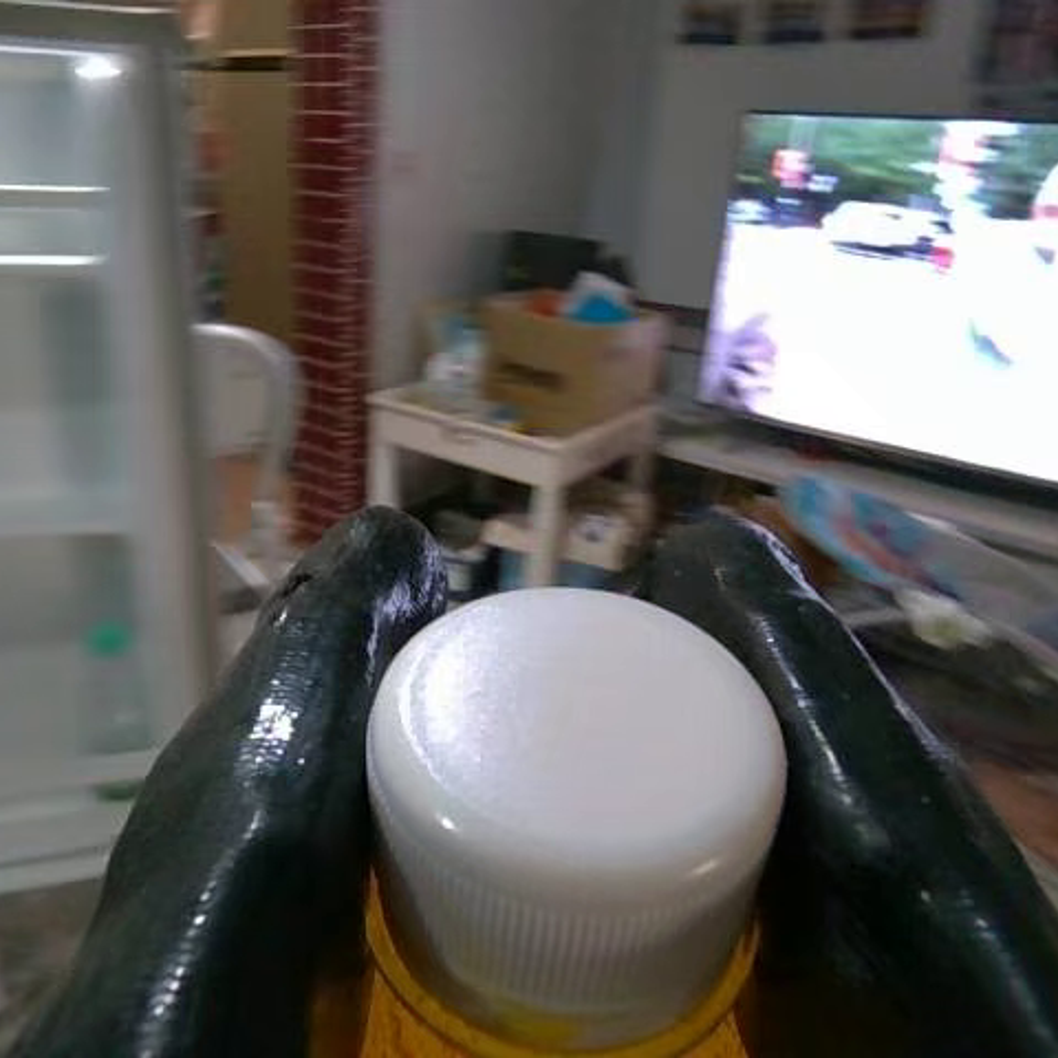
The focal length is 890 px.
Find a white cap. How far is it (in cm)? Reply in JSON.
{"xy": [578, 761], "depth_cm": 6.0}
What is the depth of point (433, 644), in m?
0.069
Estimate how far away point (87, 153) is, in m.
0.606
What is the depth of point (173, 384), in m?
0.718
